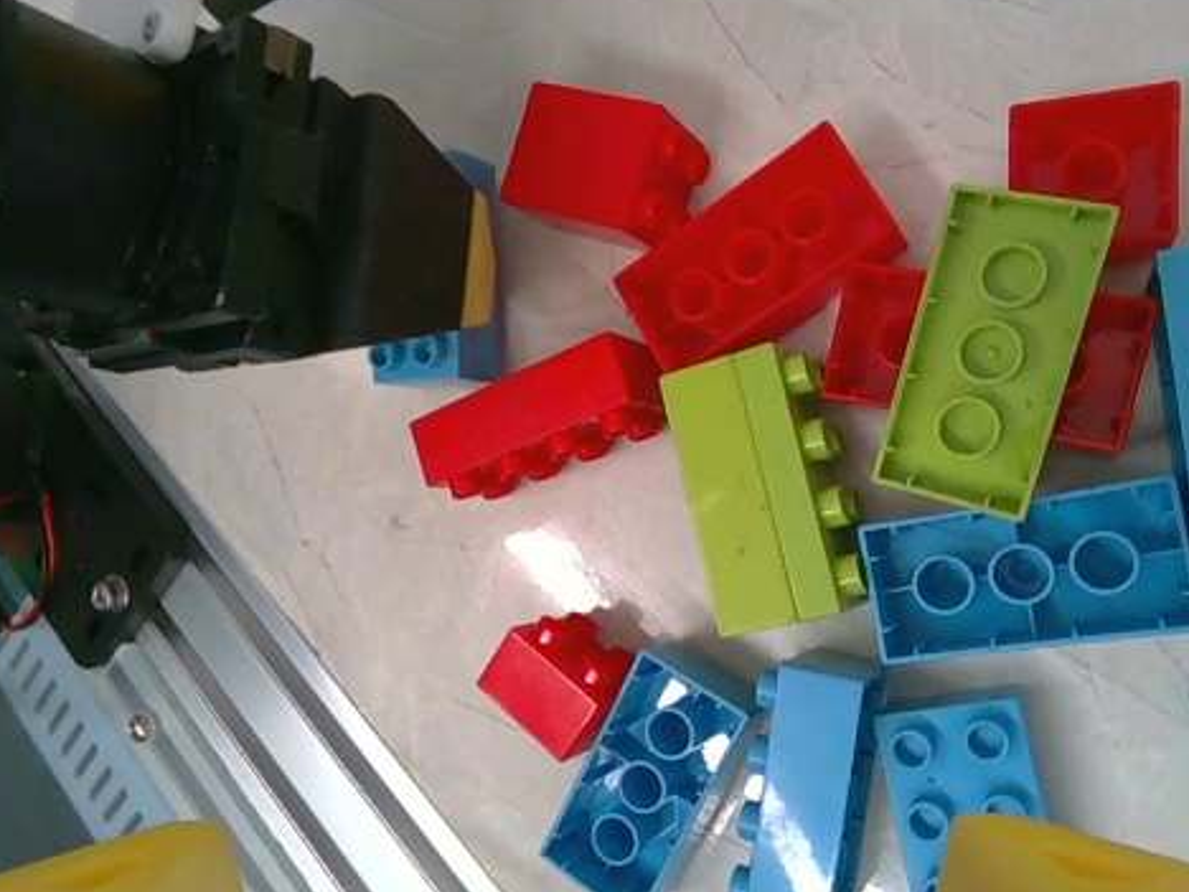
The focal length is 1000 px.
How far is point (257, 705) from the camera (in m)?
0.339
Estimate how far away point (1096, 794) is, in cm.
22.4
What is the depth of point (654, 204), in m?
0.246
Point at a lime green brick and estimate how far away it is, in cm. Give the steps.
Location: (1020, 260)
Edges: (948, 502), (1037, 197)
Size in pixels = √((1037 − 948)² + (502 − 197)²) = 318 px
True size ≈ 6.4 cm
Depth = focal length × true size / size in pixels = 1000 × 6.4 / 318 = 20.1 cm
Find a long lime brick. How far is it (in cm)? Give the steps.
Location: (725, 489)
Edges: (696, 368), (760, 629)
Size in pixels = √((760 − 696)² + (629 − 368)²) = 269 px
True size ≈ 6.2 cm
Depth = focal length × true size / size in pixels = 1000 × 6.2 / 269 = 23.0 cm
